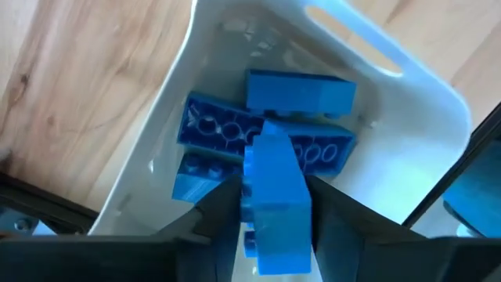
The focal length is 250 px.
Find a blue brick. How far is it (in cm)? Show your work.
Location: (273, 195)
Endpoints: (242, 198), (310, 198)
Apparent span = 310 − 242 = 68 px
Actual span ≈ 2.2 cm
Distance = focal length × actual span ÷ apparent span = 250 × 2.2 ÷ 68 = 8.1 cm
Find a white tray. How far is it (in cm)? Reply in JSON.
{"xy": [423, 102], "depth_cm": 13.2}
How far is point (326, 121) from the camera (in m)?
0.187
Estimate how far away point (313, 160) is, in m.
0.173
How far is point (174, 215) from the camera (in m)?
0.212
